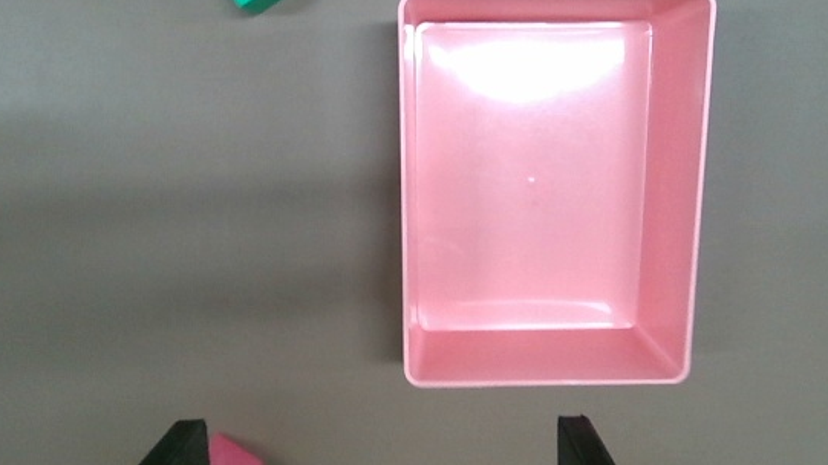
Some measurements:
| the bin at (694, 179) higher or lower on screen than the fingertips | higher |
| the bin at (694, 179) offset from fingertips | right 23cm, up 5cm and forward 32cm |
